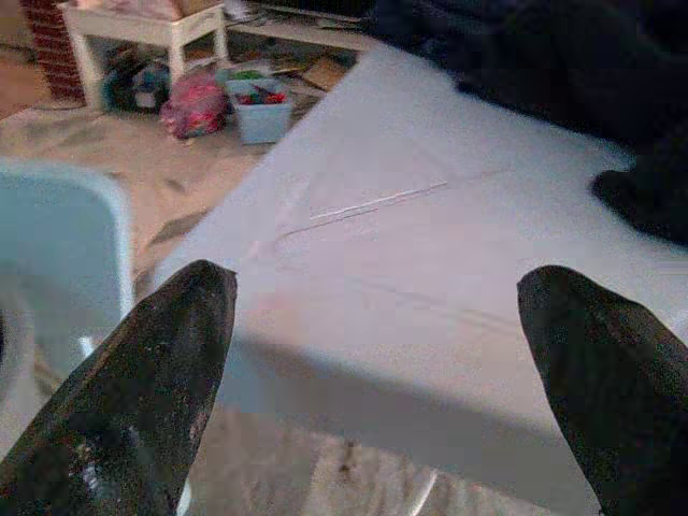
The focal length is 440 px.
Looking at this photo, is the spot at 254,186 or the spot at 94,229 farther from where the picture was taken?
the spot at 94,229
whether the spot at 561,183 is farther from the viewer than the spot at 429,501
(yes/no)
no
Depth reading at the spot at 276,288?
0.148 metres
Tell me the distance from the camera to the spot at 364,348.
0.133 metres
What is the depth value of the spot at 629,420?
0.066 metres
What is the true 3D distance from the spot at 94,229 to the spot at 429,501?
0.761 metres
